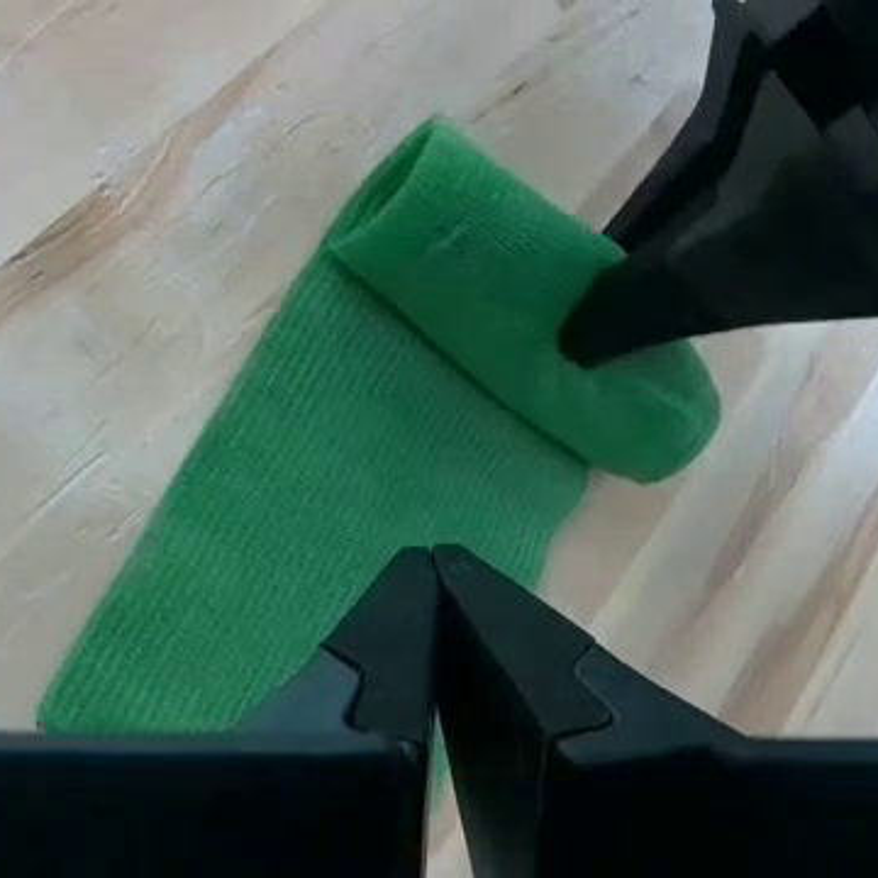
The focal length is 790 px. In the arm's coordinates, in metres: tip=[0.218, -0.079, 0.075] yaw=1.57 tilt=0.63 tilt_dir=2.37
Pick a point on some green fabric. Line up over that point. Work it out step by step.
Green fabric: at (362, 459)
Spot straight below the gripper: (246, 556)
Gap right in the picture: about 0.030 m
Gap up in the picture: about 0.023 m
Picture right, in the arm's axes = (cos(yaw), sin(yaw)) = (cos(1.57), sin(1.57)) = (0.001, 1.000)
Picture up, in the arm's axes = (-sin(yaw), cos(yaw)) = (-1.000, 0.001)
Move = gap right * picture right + gap up * picture up = 0.030 * (0.001, 1.000) + 0.023 * (-1.000, 0.001) = (-0.023, 0.030) m
New position = tip + move = (0.218, -0.079) + (-0.023, 0.030) = (0.195, -0.049) m
Distance to move = sqrt((-0.023)^2 + 0.030^2) = 0.038 m
Lined up to begin with (within 0.02 m)? 0.038 >= 0.02, so no
